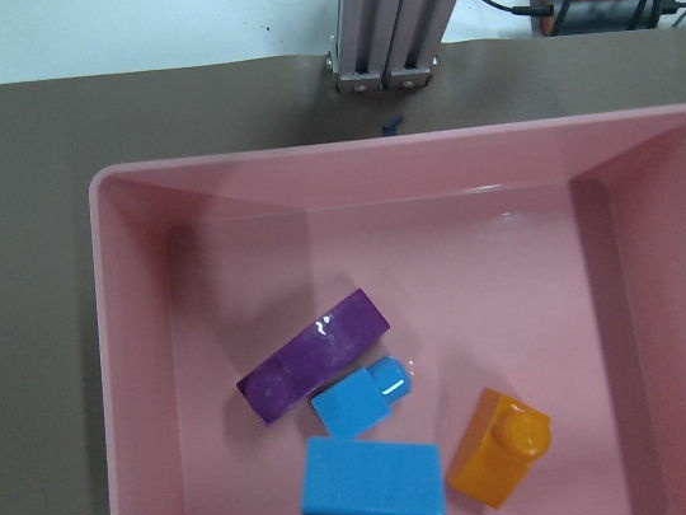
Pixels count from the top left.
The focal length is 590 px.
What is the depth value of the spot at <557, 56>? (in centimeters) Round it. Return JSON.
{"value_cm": 42}

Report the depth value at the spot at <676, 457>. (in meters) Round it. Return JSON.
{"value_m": 0.37}

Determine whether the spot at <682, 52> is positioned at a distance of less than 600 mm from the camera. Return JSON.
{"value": true}

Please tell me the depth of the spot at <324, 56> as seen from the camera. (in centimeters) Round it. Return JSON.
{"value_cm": 41}

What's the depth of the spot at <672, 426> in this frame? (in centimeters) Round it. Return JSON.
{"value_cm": 37}

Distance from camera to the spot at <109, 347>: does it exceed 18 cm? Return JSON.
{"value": true}

